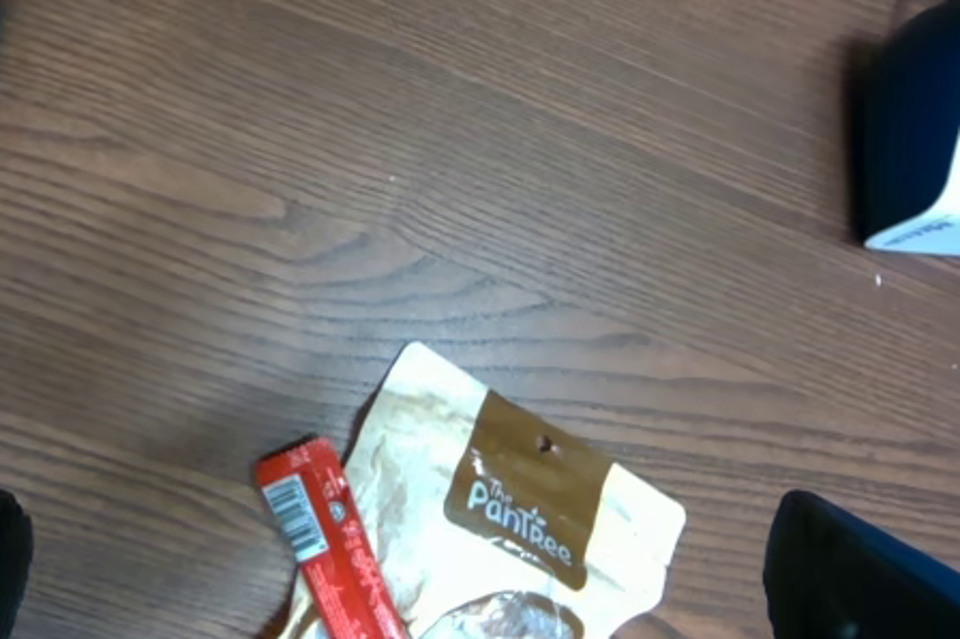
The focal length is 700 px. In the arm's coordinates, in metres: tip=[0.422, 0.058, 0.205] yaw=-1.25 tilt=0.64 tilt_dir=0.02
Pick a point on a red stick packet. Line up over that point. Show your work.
Red stick packet: at (301, 474)
Going straight down, the gripper lands at: (277, 436)
Offset right in the image ≈ 0.009 m
Offset up in the image ≈ -0.015 m
Image right, in the arm's axes = (cos(yaw), sin(yaw)) = (cos(-1.25), sin(-1.25)) = (0.315, -0.949)
Image up, in the arm's axes = (-sin(yaw), cos(yaw)) = (0.949, 0.315)
Move = offset right × image right + offset up × image up = 0.009 × (0.315, -0.949) + (-0.015) × (0.949, 0.315) = (-0.011, -0.013) m
Target = tip + move = (0.422, 0.058) + (-0.011, -0.013) = (0.411, 0.045) m
Distance to move = √((-0.011)² + (-0.013)²) = 0.017 m
Lined up to begin with (within 0.02 m)? 0.017 < 0.02, so yes
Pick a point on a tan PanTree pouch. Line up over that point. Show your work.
Tan PanTree pouch: at (523, 537)
Going straight down, the gripper lands at: (277, 436)
Offset right in the image ≈ 0.101 m
Offset up in the image ≈ -0.040 m
Image right, in the arm's axes = (cos(yaw), sin(yaw)) = (cos(-1.25), sin(-1.25)) = (0.315, -0.949)
Image up, in the arm's axes = (-sin(yaw), cos(yaw)) = (0.949, 0.315)
Move = offset right × image right + offset up × image up = 0.101 × (0.315, -0.949) + (-0.040) × (0.949, 0.315) = (-0.006, -0.108) m
Target = tip + move = (0.422, 0.058) + (-0.006, -0.108) = (0.416, -0.050) m
Distance to move = √((-0.006)² + (-0.108)²) = 0.108 m
Lined up to begin with (within 0.02 m)? 0.108 ≥ 0.02, so no
